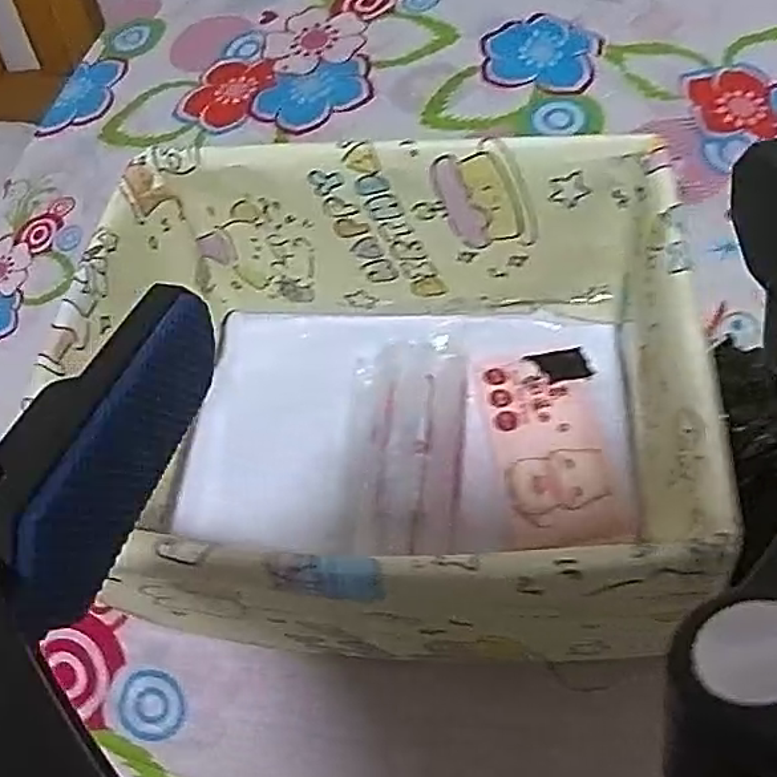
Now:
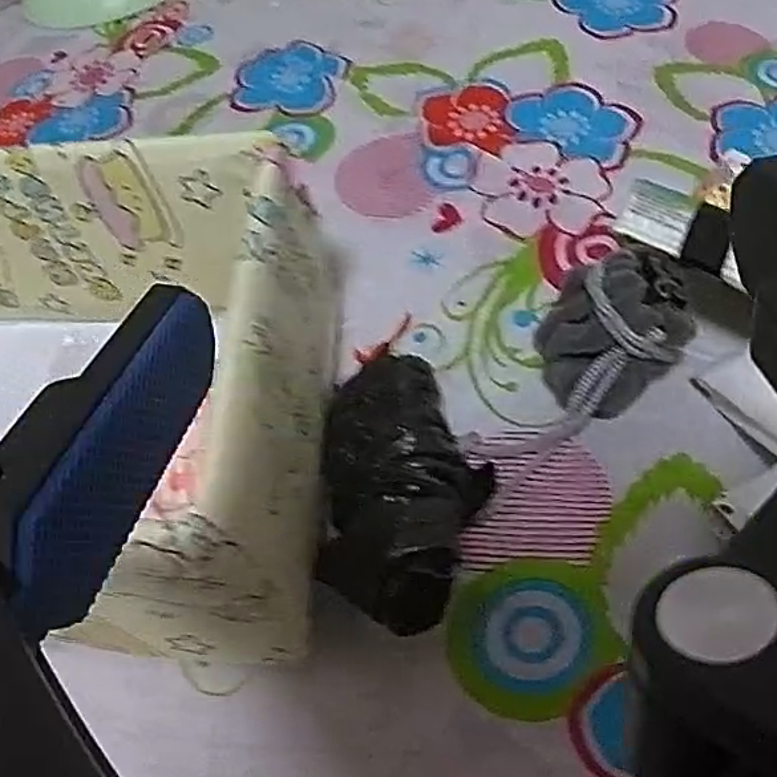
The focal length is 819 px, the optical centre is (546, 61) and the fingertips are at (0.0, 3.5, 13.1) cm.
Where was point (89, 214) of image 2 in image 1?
[434, 213]
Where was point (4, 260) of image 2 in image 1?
[311, 257]
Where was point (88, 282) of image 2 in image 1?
[411, 278]
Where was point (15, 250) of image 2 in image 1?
[330, 247]
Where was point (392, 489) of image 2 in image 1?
out of view
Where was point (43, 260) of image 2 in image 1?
[362, 258]
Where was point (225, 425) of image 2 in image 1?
[711, 437]
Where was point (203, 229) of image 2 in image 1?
[563, 228]
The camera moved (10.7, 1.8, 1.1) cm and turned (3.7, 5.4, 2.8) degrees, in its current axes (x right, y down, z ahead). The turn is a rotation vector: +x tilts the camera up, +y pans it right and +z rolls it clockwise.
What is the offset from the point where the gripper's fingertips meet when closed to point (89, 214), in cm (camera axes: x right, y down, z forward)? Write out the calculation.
In image 1: (434, 213)
Lens distortion: too large to triangulate
Depth by eye: about 26.9 cm
Right of the camera: about -17.1 cm
Down from the camera: about 5.7 cm
Offset = (right, down, depth) - fingertips = (-17.1, 5.7, 26.9) - (0.0, 3.5, 13.1) = (-17.1, 2.2, 13.8) cm
Between the fingers? no
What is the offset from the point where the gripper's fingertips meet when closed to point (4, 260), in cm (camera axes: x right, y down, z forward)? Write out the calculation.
In image 1: (311, 257)
Lens distortion: too large to triangulate
Depth by eye: about 27.2 cm
Right of the camera: about -22.0 cm
Down from the camera: about 8.1 cm
Offset = (right, down, depth) - fingertips = (-22.0, 8.1, 27.2) - (0.0, 3.5, 13.1) = (-22.0, 4.6, 14.1) cm
Between the fingers? no
